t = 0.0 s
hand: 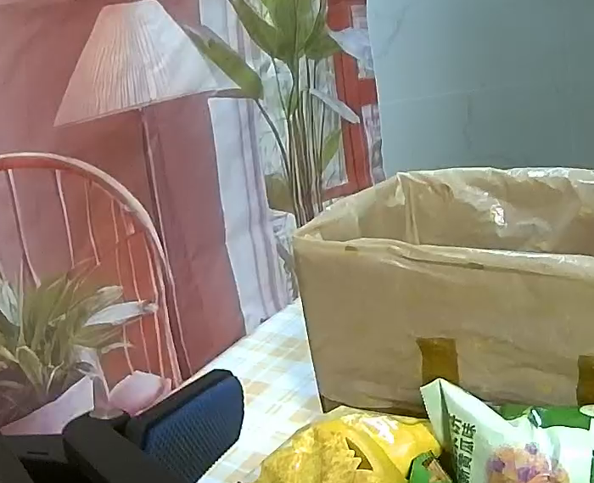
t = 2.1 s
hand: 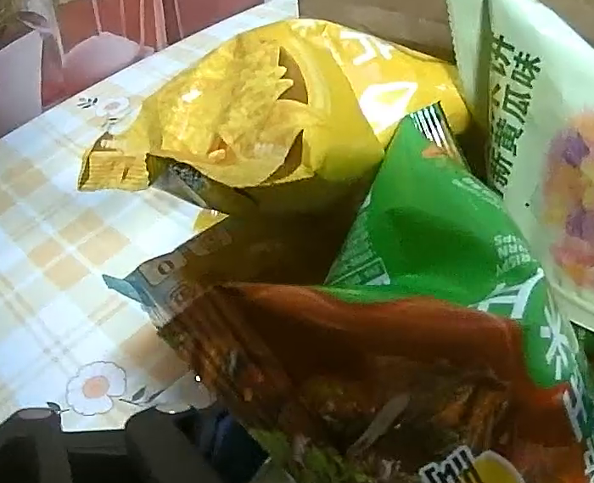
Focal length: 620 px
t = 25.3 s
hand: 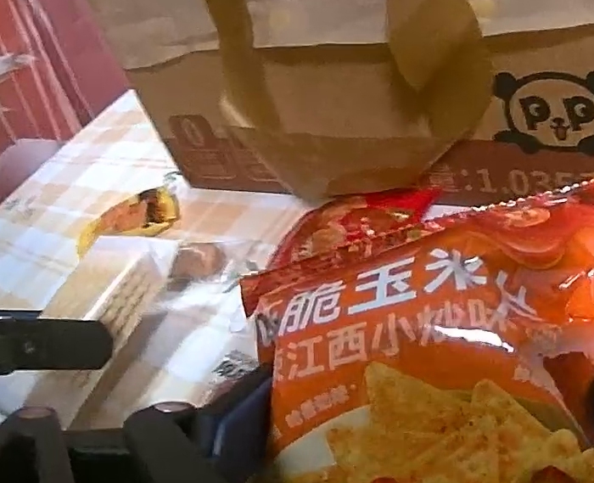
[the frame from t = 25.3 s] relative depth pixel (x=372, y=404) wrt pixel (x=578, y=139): -9.7 centimetres
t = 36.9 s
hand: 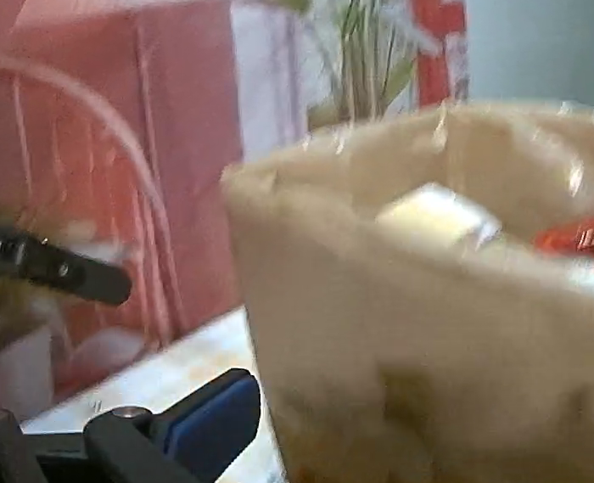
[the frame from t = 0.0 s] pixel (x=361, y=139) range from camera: 103.0 centimetres
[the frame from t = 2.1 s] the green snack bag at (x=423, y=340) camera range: 10.2 centimetres
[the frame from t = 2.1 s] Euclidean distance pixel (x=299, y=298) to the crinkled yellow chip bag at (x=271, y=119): 7.8 centimetres
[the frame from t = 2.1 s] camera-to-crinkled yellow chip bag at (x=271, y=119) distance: 17.1 centimetres
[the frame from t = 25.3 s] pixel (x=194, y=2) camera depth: 26.5 centimetres
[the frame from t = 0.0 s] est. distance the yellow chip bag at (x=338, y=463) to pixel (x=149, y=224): 43.5 centimetres
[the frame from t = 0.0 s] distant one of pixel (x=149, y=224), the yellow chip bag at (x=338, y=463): Pixel (x=149, y=224)
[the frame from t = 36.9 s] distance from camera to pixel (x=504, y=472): 22.2 centimetres
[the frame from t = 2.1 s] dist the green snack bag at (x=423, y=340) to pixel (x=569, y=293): 8.3 centimetres
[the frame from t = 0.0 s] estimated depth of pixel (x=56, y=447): 8.9 centimetres
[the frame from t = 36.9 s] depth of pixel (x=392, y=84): 77.0 centimetres
